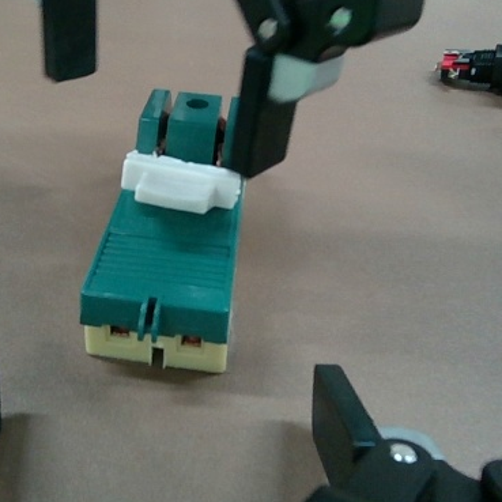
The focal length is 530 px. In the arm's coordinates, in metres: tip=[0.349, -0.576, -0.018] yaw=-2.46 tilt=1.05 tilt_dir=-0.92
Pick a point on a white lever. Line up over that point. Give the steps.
White lever: pixel (187, 185)
Going straight down, the gripper lands at: (157, 394)
Offset right in the image ≈ 0.008 m
Offset up in the image ≈ 0.036 m
Image right, in the arm's axes = (cos(yaw), sin(yaw)) = (cos(-2.46), sin(-2.46)) = (-0.777, -0.630)
Image up, in the arm's axes = (-sin(yaw), cos(yaw)) = (0.630, -0.777)
Move = offset right × image right + offset up × image up = 0.008 × (-0.777, -0.630) + 0.036 × (0.630, -0.777) = (0.016, -0.033) m
New position = tip + move = (0.349, -0.576) + (0.016, -0.033) = (0.365, -0.609) m
Length of the move = √(0.016² + (-0.033)²) = 0.037 m
Lined up already (within 0.02 m)? 0.037 ≥ 0.02, so no
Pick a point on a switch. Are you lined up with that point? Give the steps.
Switch: pixel (162, 272)
Going straight down, the gripper lands at: (157, 394)
Offset right in the image ≈ 0.000 m
Offset up in the image ≈ 0.016 m
Image right, in the arm's axes = (cos(yaw), sin(yaw)) = (cos(-2.46), sin(-2.46)) = (-0.777, -0.630)
Image up, in the arm's axes = (-sin(yaw), cos(yaw)) = (0.630, -0.777)
Move = offset right × image right + offset up × image up = 0.000 × (-0.777, -0.630) + 0.016 × (0.630, -0.777) = (0.010, -0.012) m
New position = tip + move = (0.349, -0.576) + (0.010, -0.012) = (0.359, -0.588) m
Length of the move = √(0.010² + (-0.012)²) = 0.016 m
Lined up (within 0.02 m)? 0.016 < 0.02, so yes
